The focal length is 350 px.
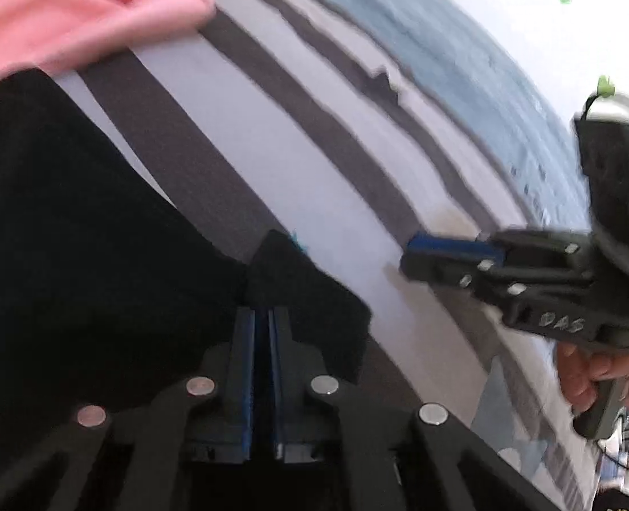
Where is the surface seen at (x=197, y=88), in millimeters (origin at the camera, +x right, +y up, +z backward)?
(-67, 98, -182)

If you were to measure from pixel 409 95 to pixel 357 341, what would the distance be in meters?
0.25

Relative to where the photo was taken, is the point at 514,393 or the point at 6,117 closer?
the point at 6,117

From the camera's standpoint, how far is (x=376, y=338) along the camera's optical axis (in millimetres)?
178

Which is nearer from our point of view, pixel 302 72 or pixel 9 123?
pixel 9 123

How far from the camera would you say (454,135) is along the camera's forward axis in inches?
12.94

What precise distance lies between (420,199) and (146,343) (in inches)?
7.98

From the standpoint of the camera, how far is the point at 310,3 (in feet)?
1.01

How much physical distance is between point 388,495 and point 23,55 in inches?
8.57

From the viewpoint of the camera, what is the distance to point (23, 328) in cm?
9.0

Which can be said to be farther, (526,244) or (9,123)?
(526,244)

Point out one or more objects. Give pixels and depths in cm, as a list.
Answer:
- black garment (1, 261): 9.3 cm
- striped bedspread (327, 147): 21.6 cm

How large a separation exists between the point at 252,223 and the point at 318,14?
27.0cm

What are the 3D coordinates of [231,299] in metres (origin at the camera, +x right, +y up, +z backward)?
(-0.034, -0.019, -0.141)

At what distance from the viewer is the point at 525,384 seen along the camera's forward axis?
235mm

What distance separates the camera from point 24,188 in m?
0.11

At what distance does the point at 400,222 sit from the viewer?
0.22 meters

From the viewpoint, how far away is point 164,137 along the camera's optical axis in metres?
0.16
